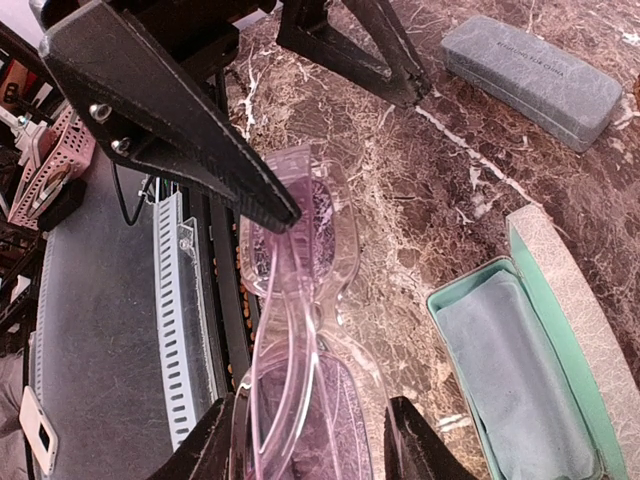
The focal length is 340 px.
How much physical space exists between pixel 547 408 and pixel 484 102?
0.24 m

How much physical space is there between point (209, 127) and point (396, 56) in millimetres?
71

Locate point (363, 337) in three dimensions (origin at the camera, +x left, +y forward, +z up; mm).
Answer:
(-38, 235, -69)

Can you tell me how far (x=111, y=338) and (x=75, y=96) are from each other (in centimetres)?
37.2

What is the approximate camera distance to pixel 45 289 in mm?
505

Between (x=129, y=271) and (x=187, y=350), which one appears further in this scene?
(x=129, y=271)

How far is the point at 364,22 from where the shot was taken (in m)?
0.10

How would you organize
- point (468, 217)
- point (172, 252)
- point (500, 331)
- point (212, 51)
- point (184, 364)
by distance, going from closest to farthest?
point (212, 51)
point (500, 331)
point (468, 217)
point (184, 364)
point (172, 252)

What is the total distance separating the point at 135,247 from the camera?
0.40m

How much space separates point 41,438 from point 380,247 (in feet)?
1.86

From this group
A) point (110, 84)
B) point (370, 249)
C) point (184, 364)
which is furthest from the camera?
point (184, 364)

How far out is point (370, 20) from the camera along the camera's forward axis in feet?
0.33

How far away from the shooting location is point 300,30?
0.420 ft

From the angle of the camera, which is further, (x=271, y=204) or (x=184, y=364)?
(x=184, y=364)

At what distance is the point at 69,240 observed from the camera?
0.51m

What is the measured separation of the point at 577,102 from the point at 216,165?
25.6 cm

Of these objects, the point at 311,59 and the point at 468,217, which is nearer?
the point at 311,59

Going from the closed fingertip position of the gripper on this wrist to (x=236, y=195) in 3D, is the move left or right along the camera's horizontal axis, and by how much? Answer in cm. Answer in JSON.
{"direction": "left", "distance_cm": 2.0}

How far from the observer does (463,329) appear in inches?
7.74

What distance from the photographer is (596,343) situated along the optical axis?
0.10 metres

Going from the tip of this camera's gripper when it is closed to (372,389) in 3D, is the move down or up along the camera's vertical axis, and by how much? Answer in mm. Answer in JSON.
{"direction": "down", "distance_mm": 50}

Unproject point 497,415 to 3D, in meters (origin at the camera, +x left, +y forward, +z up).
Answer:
(-0.113, 0.168, -0.106)

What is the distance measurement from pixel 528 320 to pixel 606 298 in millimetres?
69

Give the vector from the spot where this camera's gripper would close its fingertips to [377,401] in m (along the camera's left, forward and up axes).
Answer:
(-0.045, 0.119, -0.057)

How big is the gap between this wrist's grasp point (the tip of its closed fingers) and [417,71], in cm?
11.5

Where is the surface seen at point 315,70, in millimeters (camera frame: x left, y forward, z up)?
(-6, 372, 201)

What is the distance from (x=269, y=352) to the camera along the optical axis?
0.09 metres
